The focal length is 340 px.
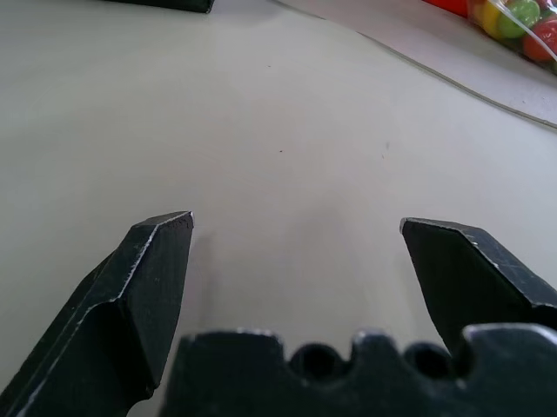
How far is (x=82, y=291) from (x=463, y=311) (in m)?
0.076

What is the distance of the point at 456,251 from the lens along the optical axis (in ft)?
0.245

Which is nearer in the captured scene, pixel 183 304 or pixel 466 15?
pixel 183 304

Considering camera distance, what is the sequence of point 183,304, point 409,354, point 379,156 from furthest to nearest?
point 379,156
point 183,304
point 409,354

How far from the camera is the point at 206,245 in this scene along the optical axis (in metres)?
0.114

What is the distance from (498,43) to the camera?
0.300 metres

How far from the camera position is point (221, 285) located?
0.349 feet

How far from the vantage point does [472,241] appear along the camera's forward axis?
0.232 feet

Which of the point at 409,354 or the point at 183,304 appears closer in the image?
the point at 409,354

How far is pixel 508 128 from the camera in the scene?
0.215 metres

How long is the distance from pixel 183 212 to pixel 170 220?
0.019m

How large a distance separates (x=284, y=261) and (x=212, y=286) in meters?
0.025

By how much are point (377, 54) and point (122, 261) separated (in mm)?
242

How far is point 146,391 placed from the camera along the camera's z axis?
6.7 centimetres

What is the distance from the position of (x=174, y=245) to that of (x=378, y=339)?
0.051 metres

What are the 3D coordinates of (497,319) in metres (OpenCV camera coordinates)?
(0.041, 0.021, 0.063)

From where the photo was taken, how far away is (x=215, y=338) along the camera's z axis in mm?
54

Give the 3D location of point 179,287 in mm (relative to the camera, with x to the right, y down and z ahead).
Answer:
(-24, 20, 88)

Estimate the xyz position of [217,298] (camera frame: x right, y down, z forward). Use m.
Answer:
(-0.017, 0.027, 0.104)

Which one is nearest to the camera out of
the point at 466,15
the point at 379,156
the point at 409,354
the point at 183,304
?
the point at 409,354

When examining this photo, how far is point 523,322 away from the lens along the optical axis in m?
0.058
